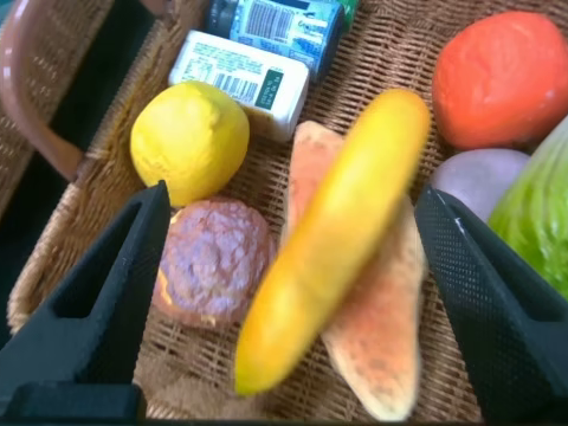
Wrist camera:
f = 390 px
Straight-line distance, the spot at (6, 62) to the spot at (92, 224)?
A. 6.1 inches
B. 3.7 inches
B.

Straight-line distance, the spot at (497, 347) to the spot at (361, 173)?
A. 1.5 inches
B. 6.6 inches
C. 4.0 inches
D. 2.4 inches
C.

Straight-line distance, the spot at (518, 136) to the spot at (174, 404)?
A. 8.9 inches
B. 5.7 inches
A.

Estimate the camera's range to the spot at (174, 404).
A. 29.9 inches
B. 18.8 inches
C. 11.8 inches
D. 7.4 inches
D.

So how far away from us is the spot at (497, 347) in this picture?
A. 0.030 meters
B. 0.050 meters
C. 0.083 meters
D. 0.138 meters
C.

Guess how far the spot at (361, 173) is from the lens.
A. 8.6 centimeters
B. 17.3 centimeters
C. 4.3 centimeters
B.

